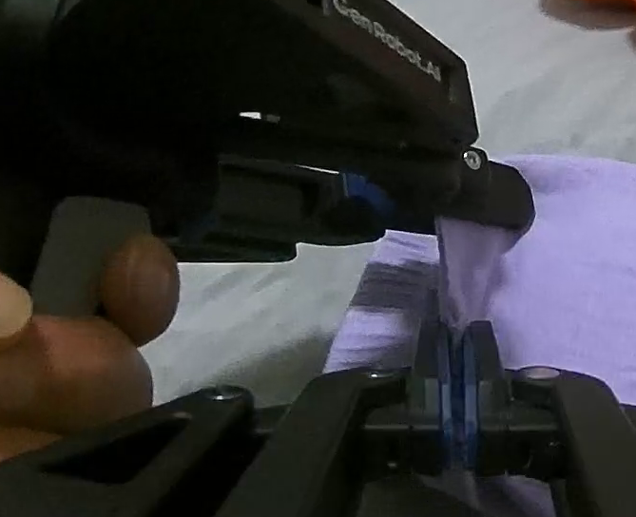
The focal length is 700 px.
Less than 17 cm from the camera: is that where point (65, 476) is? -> yes
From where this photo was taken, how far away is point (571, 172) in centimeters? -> 21.8 cm
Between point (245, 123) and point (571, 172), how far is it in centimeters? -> 13.1 cm
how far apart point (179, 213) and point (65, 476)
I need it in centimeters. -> 7.7 cm
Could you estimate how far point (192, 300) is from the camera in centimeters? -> 27.6 cm
